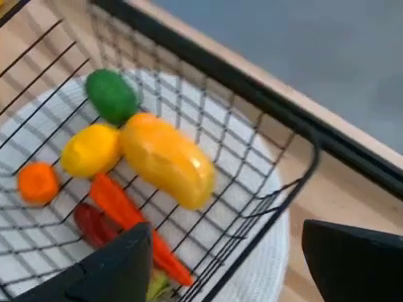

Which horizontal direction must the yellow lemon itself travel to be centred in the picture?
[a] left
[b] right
b

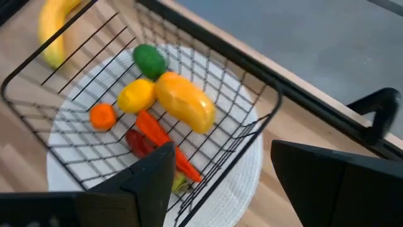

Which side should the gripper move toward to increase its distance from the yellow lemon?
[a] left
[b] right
b

